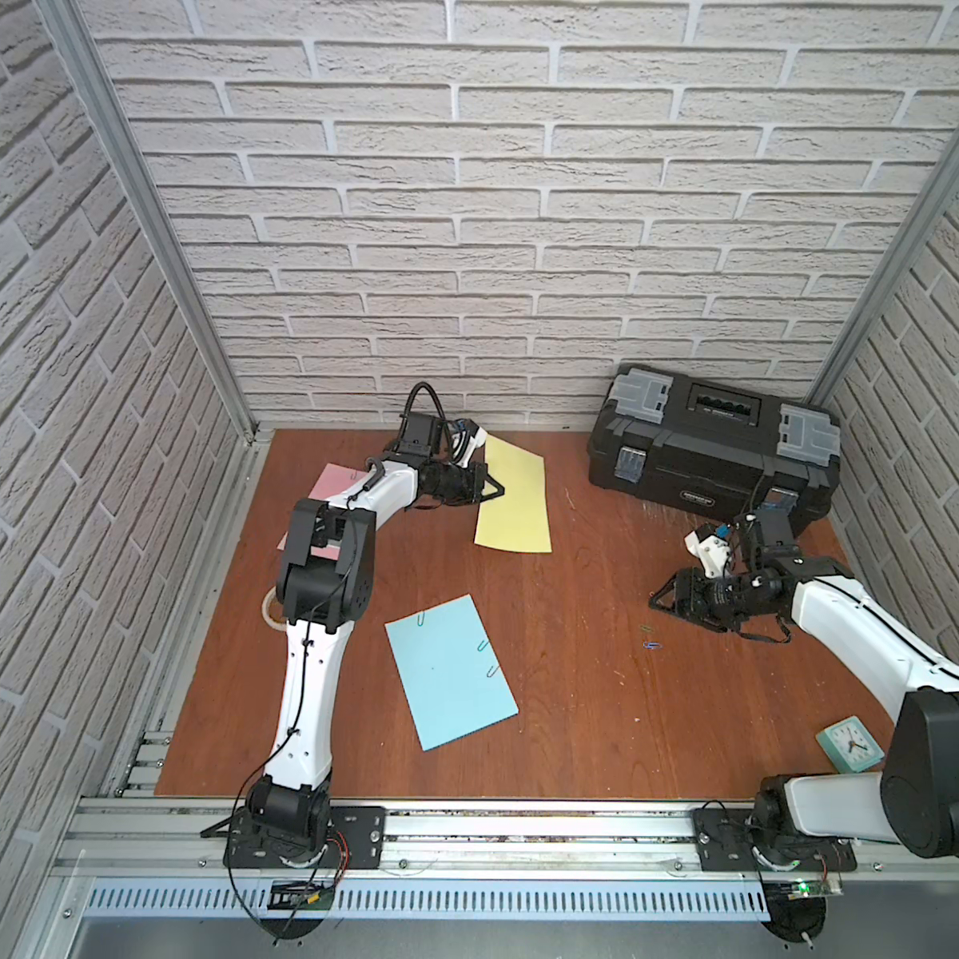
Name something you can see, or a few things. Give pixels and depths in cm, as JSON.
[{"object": "black plastic toolbox", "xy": [640, 406], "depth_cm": 102.5}]
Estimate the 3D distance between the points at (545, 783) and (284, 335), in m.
0.890
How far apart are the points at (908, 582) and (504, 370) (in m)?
0.791
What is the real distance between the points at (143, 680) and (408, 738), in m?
0.447
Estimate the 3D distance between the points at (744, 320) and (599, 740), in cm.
78.1
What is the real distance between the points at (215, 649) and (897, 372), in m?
1.219
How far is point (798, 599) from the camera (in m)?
0.615
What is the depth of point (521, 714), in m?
0.861
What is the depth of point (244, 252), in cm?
96.6
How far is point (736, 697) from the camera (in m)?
0.883
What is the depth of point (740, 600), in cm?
73.7
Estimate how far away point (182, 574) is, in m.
1.033
